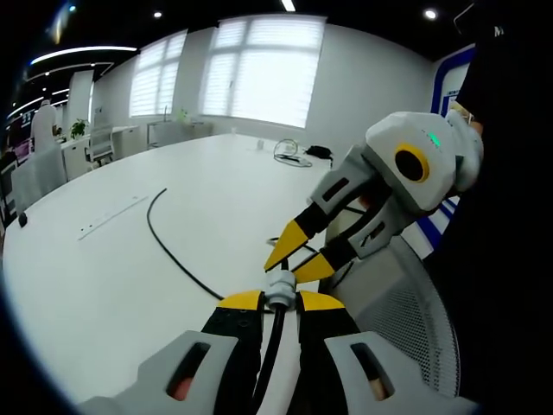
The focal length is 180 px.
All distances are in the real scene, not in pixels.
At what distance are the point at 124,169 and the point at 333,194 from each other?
1.002 m

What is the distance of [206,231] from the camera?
0.434 metres

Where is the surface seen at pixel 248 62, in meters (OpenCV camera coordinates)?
(-0.463, -2.210, 2.057)

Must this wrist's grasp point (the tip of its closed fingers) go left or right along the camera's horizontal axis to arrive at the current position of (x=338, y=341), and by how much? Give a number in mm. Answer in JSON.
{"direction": "right", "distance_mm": 19}

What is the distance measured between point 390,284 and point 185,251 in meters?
0.404

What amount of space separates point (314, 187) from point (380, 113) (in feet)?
6.088

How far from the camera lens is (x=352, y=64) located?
1657mm

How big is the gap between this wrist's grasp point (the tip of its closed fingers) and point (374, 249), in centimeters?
8.6

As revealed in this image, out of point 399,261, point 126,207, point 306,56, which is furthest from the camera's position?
point 306,56

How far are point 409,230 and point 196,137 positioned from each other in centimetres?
331.4

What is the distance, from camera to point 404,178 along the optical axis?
0.111 meters

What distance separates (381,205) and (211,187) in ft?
2.055

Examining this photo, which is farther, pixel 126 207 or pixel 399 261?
pixel 126 207

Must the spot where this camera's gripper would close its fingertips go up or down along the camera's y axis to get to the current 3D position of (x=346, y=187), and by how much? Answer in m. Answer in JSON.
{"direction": "up", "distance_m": 0.079}

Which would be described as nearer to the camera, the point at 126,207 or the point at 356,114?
the point at 126,207

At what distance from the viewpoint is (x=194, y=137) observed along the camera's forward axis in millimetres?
2487

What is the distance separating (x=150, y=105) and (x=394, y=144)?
4.472 metres

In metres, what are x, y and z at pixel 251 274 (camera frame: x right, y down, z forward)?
(-0.056, 0.128, 0.346)

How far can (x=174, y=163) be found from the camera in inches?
32.62

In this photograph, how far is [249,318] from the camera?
76mm

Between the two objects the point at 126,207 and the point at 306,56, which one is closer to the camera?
the point at 126,207

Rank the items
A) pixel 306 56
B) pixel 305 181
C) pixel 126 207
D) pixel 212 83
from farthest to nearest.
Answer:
pixel 212 83 → pixel 306 56 → pixel 305 181 → pixel 126 207

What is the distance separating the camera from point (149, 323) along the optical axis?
0.193 metres

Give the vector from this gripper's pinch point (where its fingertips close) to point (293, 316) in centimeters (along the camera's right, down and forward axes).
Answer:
(2.1, 12.4, 16.0)

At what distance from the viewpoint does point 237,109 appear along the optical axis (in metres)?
2.434

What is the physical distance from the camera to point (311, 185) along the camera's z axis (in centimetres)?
87.0

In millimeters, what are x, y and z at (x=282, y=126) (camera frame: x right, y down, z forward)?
(39, -1164, 2366)
